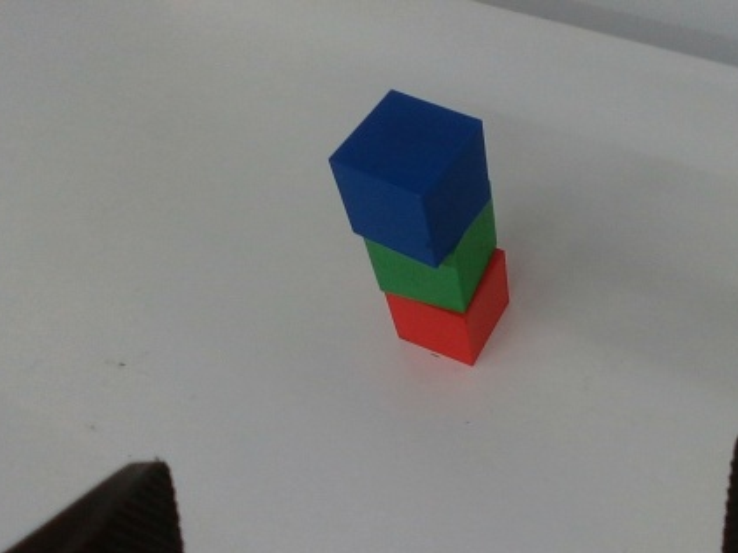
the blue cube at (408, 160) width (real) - 3 inches
